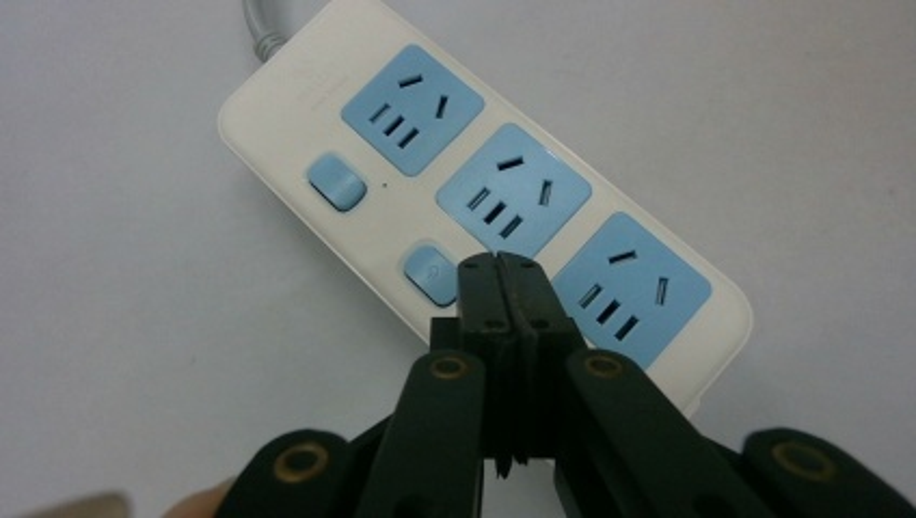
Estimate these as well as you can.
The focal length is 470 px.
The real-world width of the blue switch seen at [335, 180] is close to 1cm.
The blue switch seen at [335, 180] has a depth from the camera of 14cm.
